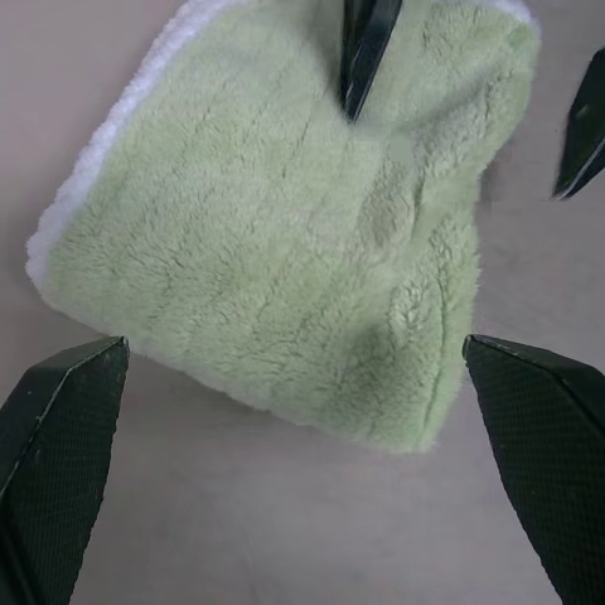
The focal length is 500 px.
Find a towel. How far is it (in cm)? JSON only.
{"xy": [279, 248], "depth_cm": 12.6}
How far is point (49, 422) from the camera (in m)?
0.067
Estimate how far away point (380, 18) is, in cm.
14.0
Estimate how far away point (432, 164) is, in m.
0.145
